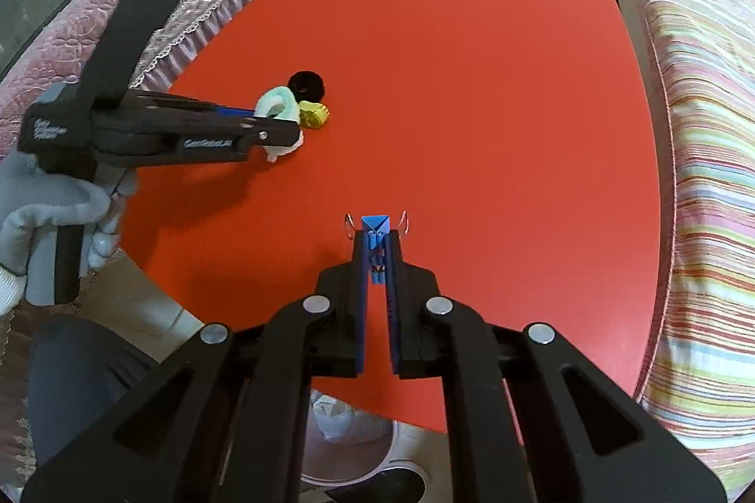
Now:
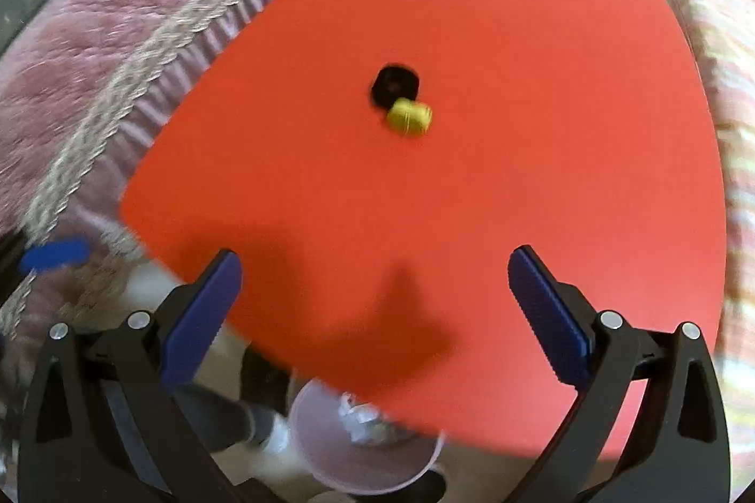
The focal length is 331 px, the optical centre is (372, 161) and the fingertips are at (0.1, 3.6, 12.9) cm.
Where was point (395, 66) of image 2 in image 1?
[303, 74]
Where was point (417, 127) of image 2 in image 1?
[311, 125]
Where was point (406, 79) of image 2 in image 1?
[312, 84]
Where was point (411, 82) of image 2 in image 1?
[316, 86]
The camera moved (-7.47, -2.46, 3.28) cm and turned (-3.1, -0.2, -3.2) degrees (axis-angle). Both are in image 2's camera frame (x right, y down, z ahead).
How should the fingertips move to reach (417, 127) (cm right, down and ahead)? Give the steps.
In image 1: (311, 125)
Lens distortion: small
With the camera's turn undone = (311, 125) rotated by (3.1, 0.2, 3.2) degrees = (314, 103)
Disparity in x = 314 - 417 = -103 px
Pixels from centre = 314 - 372 = -58 px
Depth = (focal length * move right - pixels from centre * move ahead) / disparity = (331 * (-7.47) - (-58) * 3.28) / (-103) = (-2472.57 - (-190.24)) / (-103) = -2282.33 / (-103) = 22.2 cm
Right of the camera = (x - centre x) * depth / focal length = (417 - 372) * 22.2 / 331 = 3.0 cm
Down from the camera = (y - centre y) * depth / focal length = (127 - 161) * 22.2 / 331 = -2.3 cm
Offset = (right, down, depth) - fingertips = (3.0, -2.3, 22.2) - (0.1, 3.6, 12.9) = (2.9, -5.9, 9.3) cm
Is that point where the fingertips would close? no
